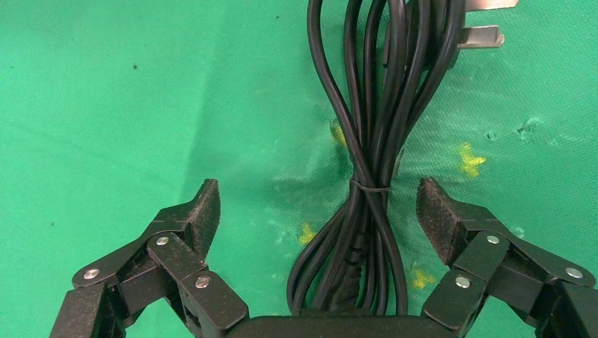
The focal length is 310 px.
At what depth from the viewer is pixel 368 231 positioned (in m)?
0.161

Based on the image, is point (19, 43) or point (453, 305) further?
point (19, 43)

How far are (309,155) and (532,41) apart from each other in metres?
0.117

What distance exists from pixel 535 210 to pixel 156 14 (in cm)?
23.2

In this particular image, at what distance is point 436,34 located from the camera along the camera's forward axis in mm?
127

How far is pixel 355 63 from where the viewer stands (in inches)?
6.03

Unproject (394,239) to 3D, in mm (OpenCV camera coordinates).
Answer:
(48, 34, 155)

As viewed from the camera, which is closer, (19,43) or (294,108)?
(294,108)

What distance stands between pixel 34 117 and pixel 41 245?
0.329 ft

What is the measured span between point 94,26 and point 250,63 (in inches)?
4.33

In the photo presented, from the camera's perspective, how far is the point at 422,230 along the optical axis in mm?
165

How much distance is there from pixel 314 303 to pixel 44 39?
245mm

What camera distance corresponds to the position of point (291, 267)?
0.613ft

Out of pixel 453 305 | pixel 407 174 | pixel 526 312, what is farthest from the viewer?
pixel 407 174

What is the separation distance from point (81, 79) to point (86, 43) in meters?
0.023

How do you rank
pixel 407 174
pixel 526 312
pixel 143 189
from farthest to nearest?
pixel 143 189
pixel 407 174
pixel 526 312

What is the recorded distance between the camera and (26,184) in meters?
0.231

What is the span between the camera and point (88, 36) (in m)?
0.196

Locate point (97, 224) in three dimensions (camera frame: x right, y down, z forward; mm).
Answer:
(-146, 38, 220)

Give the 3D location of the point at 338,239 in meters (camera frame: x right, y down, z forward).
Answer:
(0.020, 0.035, 0.164)

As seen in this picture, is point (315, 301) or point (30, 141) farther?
point (30, 141)

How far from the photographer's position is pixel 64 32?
0.200m

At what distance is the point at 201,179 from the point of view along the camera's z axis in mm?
192
